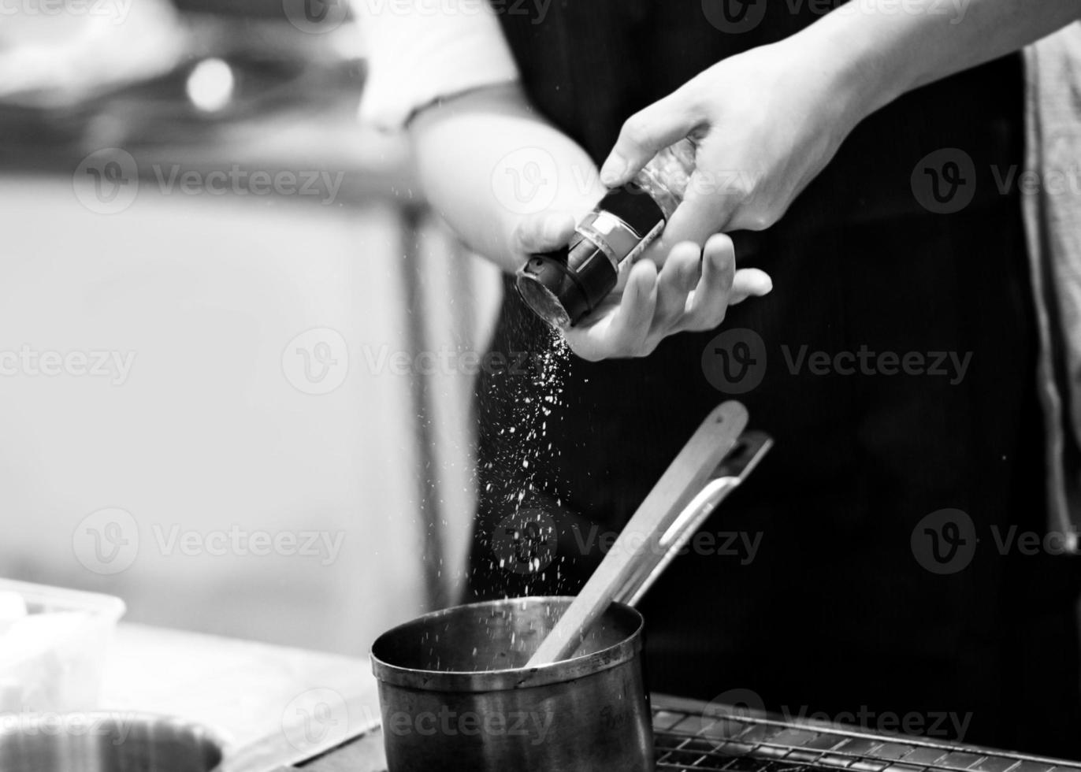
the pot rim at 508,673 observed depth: 86 cm
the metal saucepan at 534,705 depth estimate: 87 cm
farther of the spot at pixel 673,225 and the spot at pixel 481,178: the spot at pixel 481,178
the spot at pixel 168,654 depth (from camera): 129 cm
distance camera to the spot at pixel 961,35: 117 cm
